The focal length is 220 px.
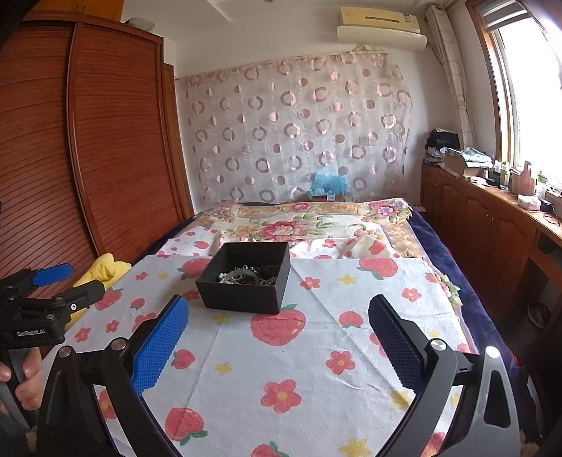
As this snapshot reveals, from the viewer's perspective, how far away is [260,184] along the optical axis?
2.232 meters

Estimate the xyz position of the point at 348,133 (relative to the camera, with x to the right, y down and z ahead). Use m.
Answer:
(0.632, -0.895, 1.887)

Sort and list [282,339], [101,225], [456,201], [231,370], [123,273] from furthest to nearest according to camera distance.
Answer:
[456,201] → [101,225] → [123,273] → [282,339] → [231,370]

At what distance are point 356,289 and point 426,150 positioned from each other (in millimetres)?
2122

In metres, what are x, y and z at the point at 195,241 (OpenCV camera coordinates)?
(-0.444, 0.065, 1.107)

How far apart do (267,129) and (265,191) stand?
0.626 metres

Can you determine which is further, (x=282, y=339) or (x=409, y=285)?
(x=409, y=285)

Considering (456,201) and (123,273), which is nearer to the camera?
(123,273)

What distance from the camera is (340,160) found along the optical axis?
79.72 inches

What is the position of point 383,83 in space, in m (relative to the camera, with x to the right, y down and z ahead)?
(0.955, -1.359, 1.588)

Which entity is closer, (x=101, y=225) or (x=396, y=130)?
(x=101, y=225)

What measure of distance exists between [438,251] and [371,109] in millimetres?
1498

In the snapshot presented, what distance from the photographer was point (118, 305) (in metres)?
0.342

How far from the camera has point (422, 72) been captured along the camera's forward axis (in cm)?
143.7

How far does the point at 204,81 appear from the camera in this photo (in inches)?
72.73

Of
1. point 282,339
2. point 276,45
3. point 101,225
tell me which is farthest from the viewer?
point 276,45

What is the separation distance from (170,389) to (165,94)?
1.579 meters

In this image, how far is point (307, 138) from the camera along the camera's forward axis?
6.519ft

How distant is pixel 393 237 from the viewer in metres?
1.030

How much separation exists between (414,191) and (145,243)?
232.7cm

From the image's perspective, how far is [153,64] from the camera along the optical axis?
959mm

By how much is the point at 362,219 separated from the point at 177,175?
1.241 m

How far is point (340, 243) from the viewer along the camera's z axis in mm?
1024
